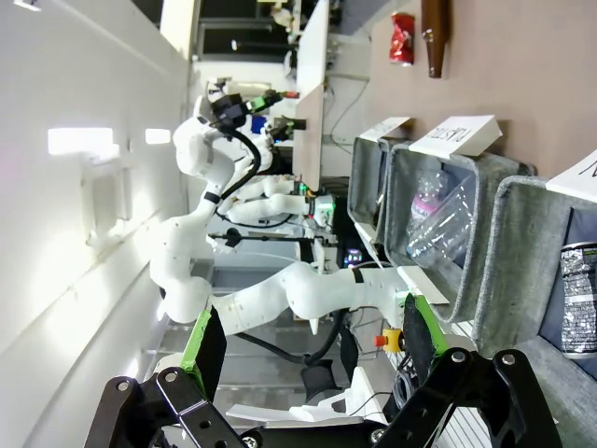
- what depth is the point at 486,52 at
- Approximately 1.4 feet
- Let me know the depth of the point at 36,200.
- Approximately 5.6 feet
- Estimate the camera's range to the point at 76,79.
- Approximately 6.7 feet
- Depth estimate for the point at 145,64, please.
- Approximately 11.1 feet
- Determine whether the point at 516,191 is located at a distance greater than 1.9 feet from the camera. Answer yes or no.
- No
- Do you think the point at 409,179 or the point at 298,131 is closer to the camera?
- The point at 409,179
- how far away is the point at 36,200 from the point at 76,79
- Approximately 3.4 feet
- Tell me how far it is between the point at 409,179 and the point at 145,64.
- Approximately 12.7 feet
